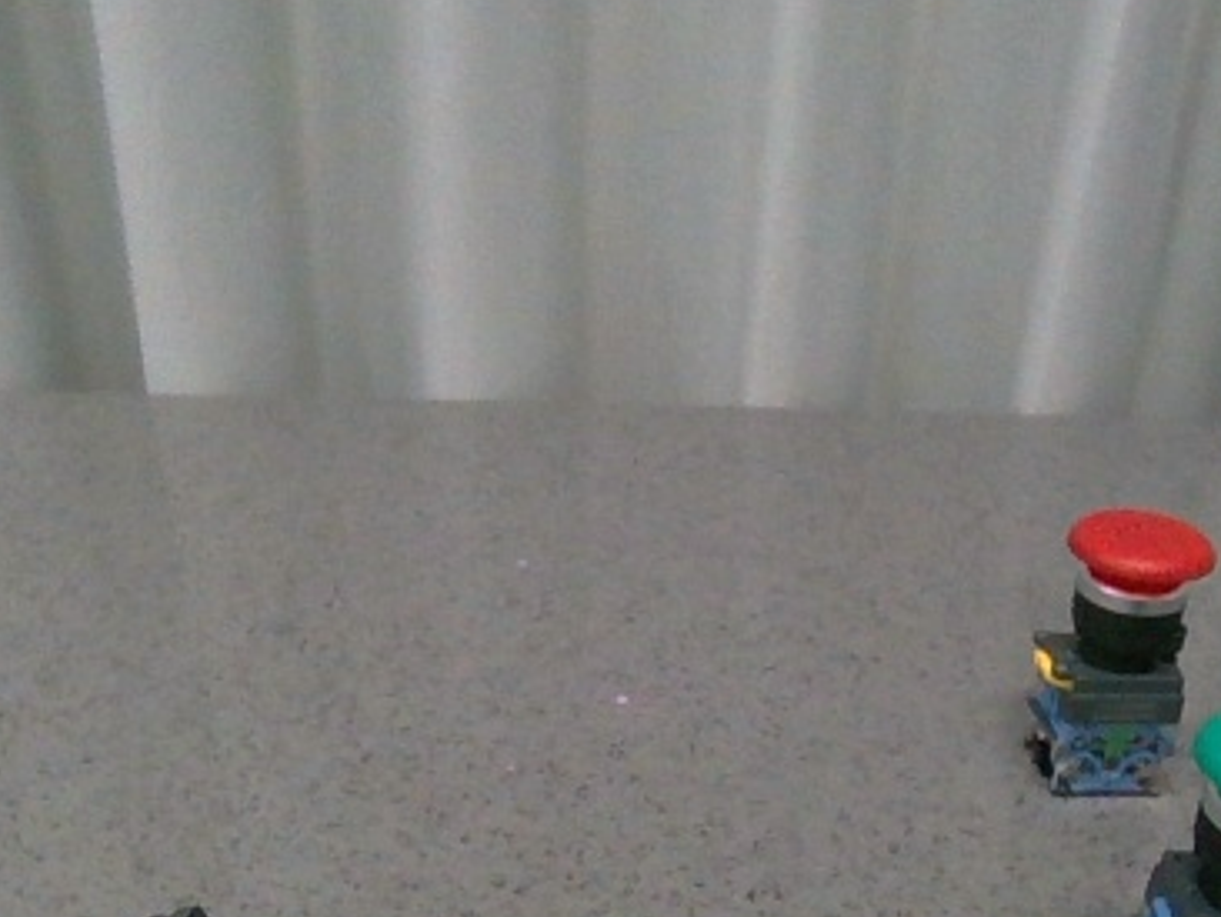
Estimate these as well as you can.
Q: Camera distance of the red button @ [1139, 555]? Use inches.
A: 13.4 in
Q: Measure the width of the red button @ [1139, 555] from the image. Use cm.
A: 3.6 cm
